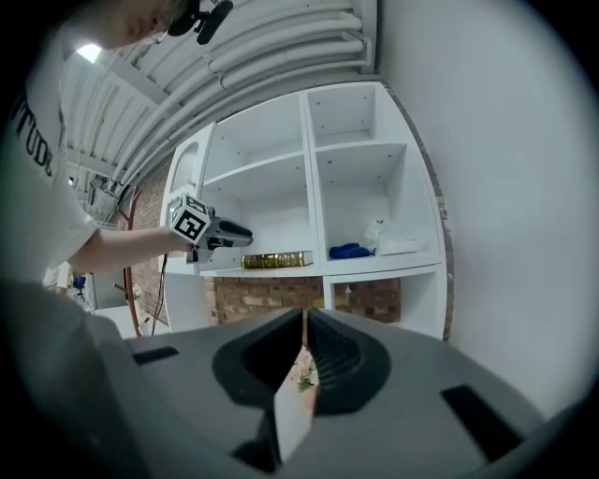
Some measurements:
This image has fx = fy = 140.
### Camera distance of the blue cloth at (352, 251)?
354 mm

### What's the range from the camera to the book at (273, 259)?
426 mm

### Identify whichever of point (319, 249) and point (265, 199) lies farther from the camera.
point (265, 199)

### From the camera, how far is point (331, 251)?
453 mm

### Which is closest to the camera between point (361, 184) and point (193, 248)?
point (193, 248)

### Based on this photo, what's the distance between the blue cloth at (352, 251) and the book at (273, 259)?
231 mm

### If you measured from the camera, would point (232, 179) or point (174, 242) be closer?
point (174, 242)

